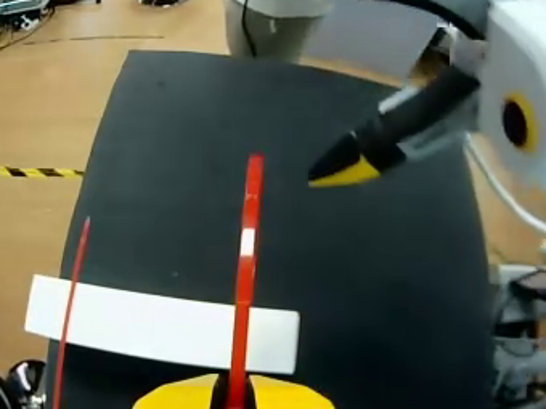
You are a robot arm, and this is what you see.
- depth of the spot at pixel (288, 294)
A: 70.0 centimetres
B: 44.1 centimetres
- B
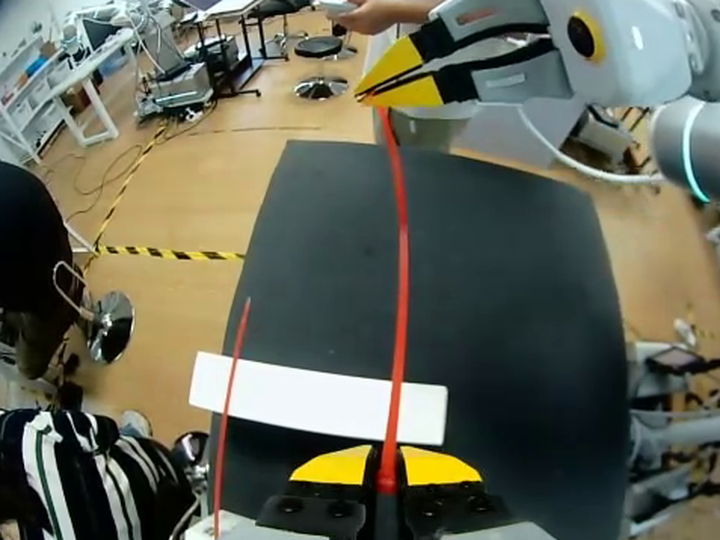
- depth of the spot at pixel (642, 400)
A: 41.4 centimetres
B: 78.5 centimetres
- B
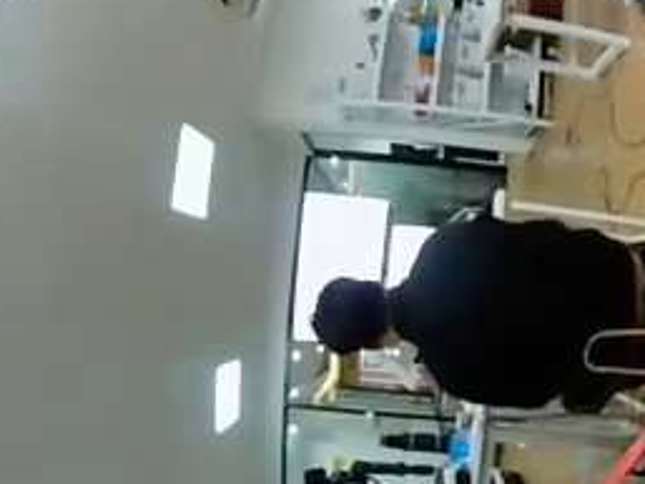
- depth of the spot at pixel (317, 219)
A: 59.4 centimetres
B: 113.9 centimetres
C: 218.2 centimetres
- C
